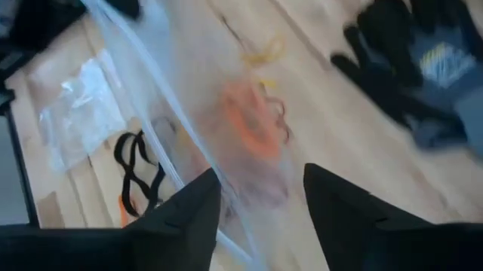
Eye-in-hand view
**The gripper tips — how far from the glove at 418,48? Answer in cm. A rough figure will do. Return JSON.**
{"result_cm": 29}

